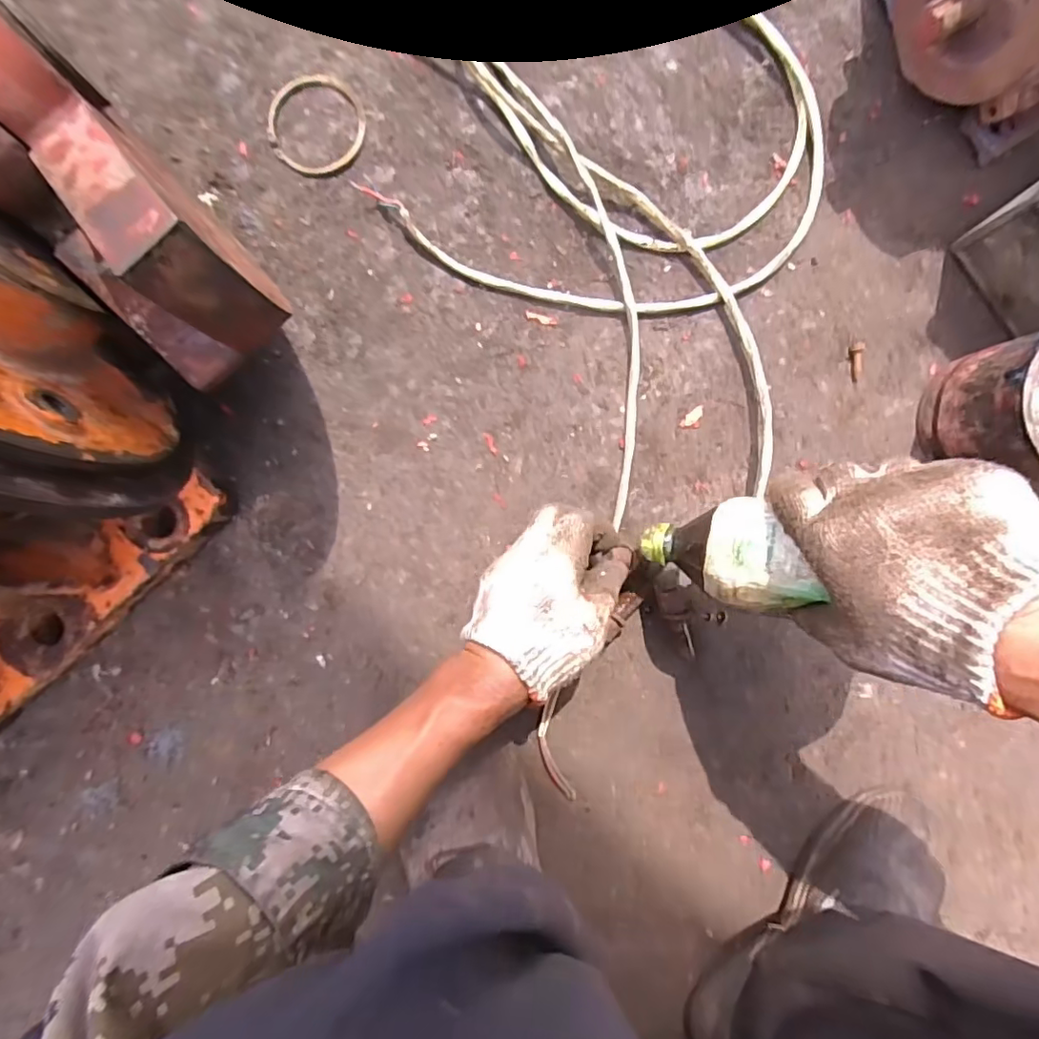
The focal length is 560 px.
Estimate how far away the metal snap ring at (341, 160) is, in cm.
46.8
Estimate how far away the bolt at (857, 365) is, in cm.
47.4
